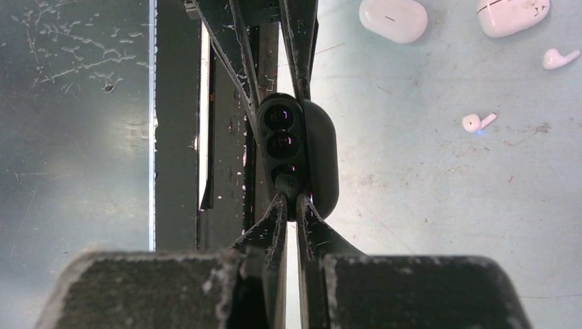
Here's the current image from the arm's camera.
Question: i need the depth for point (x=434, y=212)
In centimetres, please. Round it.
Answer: 31 cm

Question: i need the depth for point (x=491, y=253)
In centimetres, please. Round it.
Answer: 30 cm

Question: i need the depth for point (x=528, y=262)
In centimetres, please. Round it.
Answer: 29 cm

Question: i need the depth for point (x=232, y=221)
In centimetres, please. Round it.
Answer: 35 cm

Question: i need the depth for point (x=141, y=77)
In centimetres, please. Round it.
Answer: 36 cm

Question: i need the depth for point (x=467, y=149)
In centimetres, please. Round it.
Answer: 30 cm

